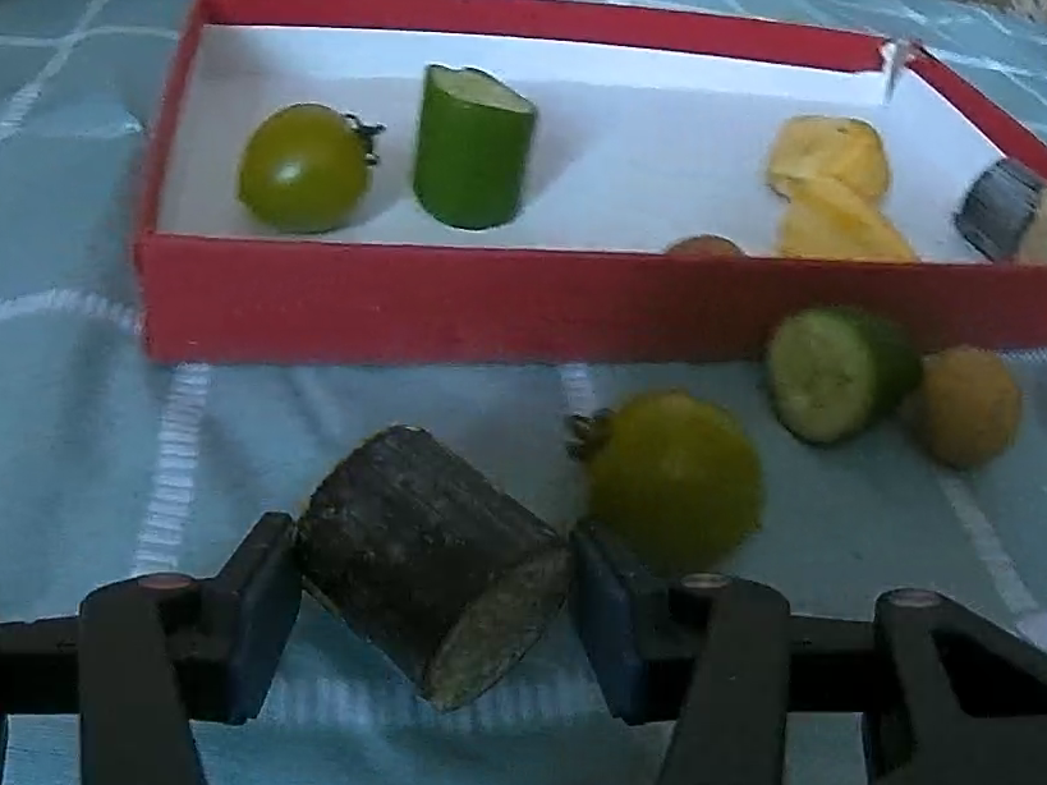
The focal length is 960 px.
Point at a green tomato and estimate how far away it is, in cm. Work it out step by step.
Location: (303, 168)
Edge pixels: (245, 148), (366, 191)
Span in the image = √((366 − 245)² + (191 − 148)²) = 128 px
Actual span ≈ 3.5 cm
Distance = focal length × actual span ÷ span in the image = 960 × 3.5 ÷ 128 = 26.2 cm
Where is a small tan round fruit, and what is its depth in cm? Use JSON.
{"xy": [970, 408], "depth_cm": 20.0}
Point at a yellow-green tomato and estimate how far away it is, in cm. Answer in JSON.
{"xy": [676, 478], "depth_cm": 16.3}
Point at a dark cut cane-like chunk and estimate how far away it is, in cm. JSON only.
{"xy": [431, 561], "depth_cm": 13.0}
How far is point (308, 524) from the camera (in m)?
0.141
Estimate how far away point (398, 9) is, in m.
0.361
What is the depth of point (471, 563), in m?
0.129
